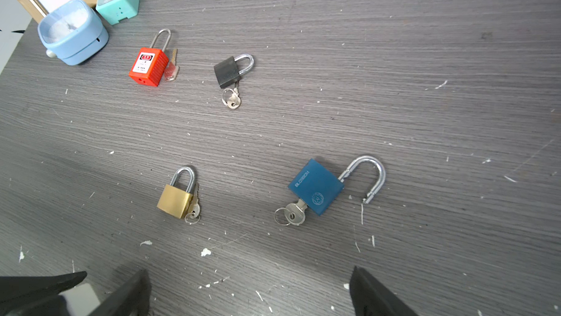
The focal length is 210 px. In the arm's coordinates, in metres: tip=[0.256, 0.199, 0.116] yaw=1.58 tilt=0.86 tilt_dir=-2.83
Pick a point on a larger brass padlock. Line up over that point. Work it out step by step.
Larger brass padlock: pixel (174, 201)
Where the gripper would land: (288, 259)
Gap right in the image ~ -0.121 m
Gap up in the image ~ 0.054 m
Image right, in the arm's axes = (cos(yaw), sin(yaw)) = (cos(1.58), sin(1.58)) = (-0.009, 1.000)
Image up, in the arm's axes = (-sin(yaw), cos(yaw)) = (-1.000, -0.009)
Move = gap right * image right + gap up * image up = -0.121 * (-0.009, 1.000) + 0.054 * (-1.000, -0.009) = (-0.053, -0.121) m
Goal = tip + move = (0.256, 0.199) + (-0.053, -0.121) = (0.203, 0.078) m
Distance to move = sqrt((-0.053)**2 + (-0.121)**2) = 0.132 m
Lined up already (within 0.02 m)? 0.132 >= 0.02, so no
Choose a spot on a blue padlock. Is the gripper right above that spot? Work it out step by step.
Blue padlock: pixel (315, 185)
Where the gripper would land: (288, 259)
Gap right in the image ~ 0.031 m
Gap up in the image ~ 0.059 m
Image right, in the arm's axes = (cos(yaw), sin(yaw)) = (cos(1.58), sin(1.58)) = (-0.009, 1.000)
Image up, in the arm's axes = (-sin(yaw), cos(yaw)) = (-1.000, -0.009)
Move = gap right * image right + gap up * image up = 0.031 * (-0.009, 1.000) + 0.059 * (-1.000, -0.009) = (-0.059, 0.030) m
Goal = tip + move = (0.256, 0.199) + (-0.059, 0.030) = (0.197, 0.229) m
Distance to move = sqrt((-0.059)**2 + 0.030**2) = 0.066 m
Lined up (within 0.02 m)? 0.066 >= 0.02, so no
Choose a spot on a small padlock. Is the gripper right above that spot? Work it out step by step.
Small padlock: pixel (227, 71)
Where the gripper would land: (288, 259)
Gap right in the image ~ -0.060 m
Gap up in the image ~ 0.201 m
Image right, in the arm's axes = (cos(yaw), sin(yaw)) = (cos(1.58), sin(1.58)) = (-0.009, 1.000)
Image up, in the arm's axes = (-sin(yaw), cos(yaw)) = (-1.000, -0.009)
Move = gap right * image right + gap up * image up = -0.060 * (-0.009, 1.000) + 0.201 * (-1.000, -0.009) = (-0.200, -0.062) m
Goal = tip + move = (0.256, 0.199) + (-0.200, -0.062) = (0.056, 0.137) m
Distance to move = sqrt((-0.200)**2 + (-0.062)**2) = 0.209 m
Lined up (within 0.02 m)? 0.209 >= 0.02, so no
